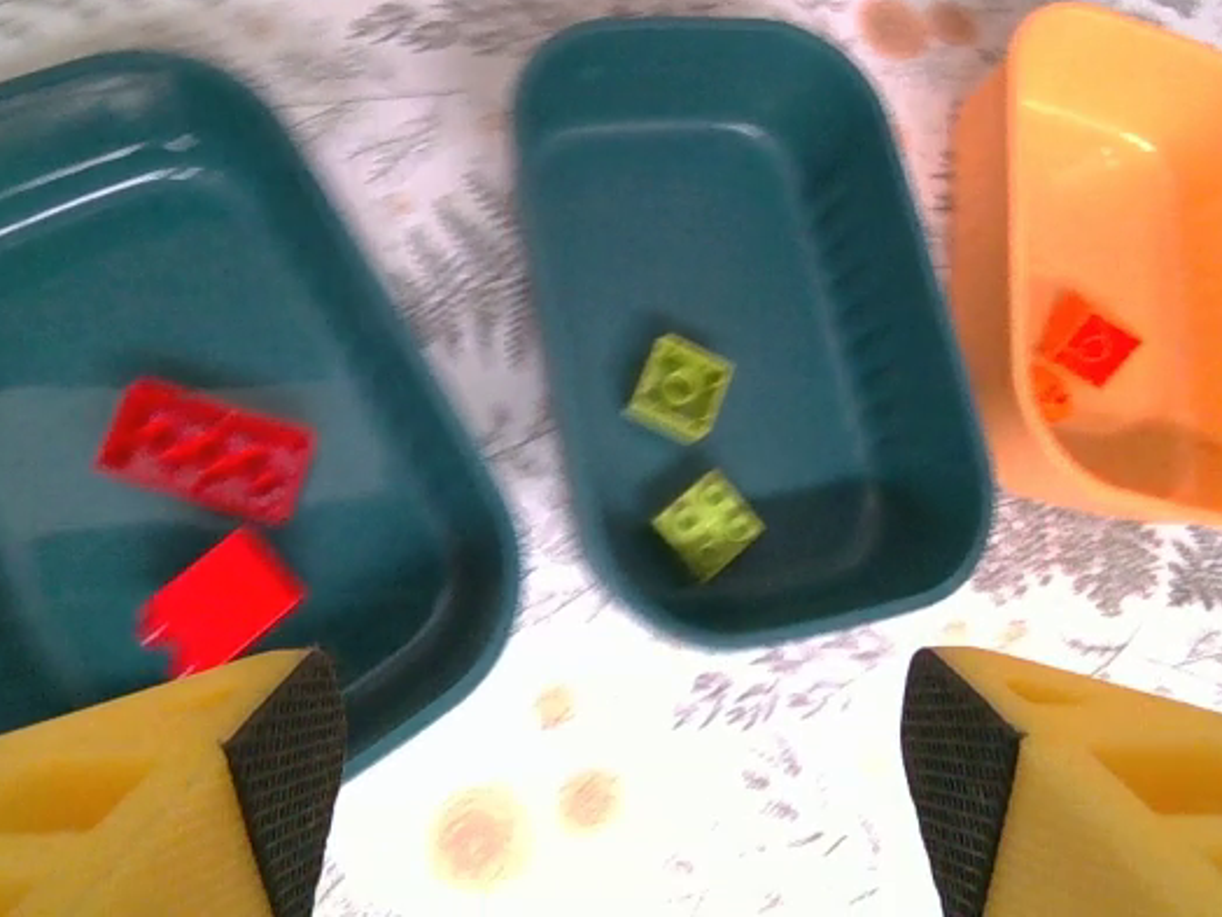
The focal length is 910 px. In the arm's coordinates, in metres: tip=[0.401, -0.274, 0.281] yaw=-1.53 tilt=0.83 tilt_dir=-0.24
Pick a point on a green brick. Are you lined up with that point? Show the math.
Green brick: pixel (707, 521)
Spot straight below the gripper: (427, 680)
Offset right in the image ~ 0.108 m
Offset up in the image ~ 0.057 m
Image right, in the arm's axes = (cos(yaw), sin(yaw)) = (cos(-1.53), sin(-1.53)) = (0.041, -0.999)
Image up, in the arm's axes = (-sin(yaw), cos(yaw)) = (0.999, 0.041)
Move = offset right * image right + offset up * image up = 0.108 * (0.041, -0.999) + 0.057 * (0.999, 0.041) = (0.061, -0.106) m
New position = tip + move = (0.401, -0.274) + (0.061, -0.106) = (0.462, -0.380) m
Length of the move = sqrt(0.061**2 + (-0.106)**2) = 0.122 m
Lined up (within 0.02 m)? 0.122 >= 0.02, so no
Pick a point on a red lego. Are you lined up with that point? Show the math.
Red lego: pixel (173, 439)
Spot straight below the gripper: (427, 680)
Offset right in the image ~ -0.088 m
Offset up in the image ~ 0.079 m
Image right, in the arm's axes = (cos(yaw), sin(yaw)) = (cos(-1.53), sin(-1.53)) = (0.041, -0.999)
Image up, in the arm's axes = (-sin(yaw), cos(yaw)) = (0.999, 0.041)
Move = offset right * image right + offset up * image up = -0.088 * (0.041, -0.999) + 0.079 * (0.999, 0.041) = (0.075, 0.091) m
New position = tip + move = (0.401, -0.274) + (0.075, 0.091) = (0.476, -0.183) m
Length of the move = sqrt(0.075**2 + 0.091**2) = 0.118 m
Lined up (within 0.02 m)? 0.118 >= 0.02, so no
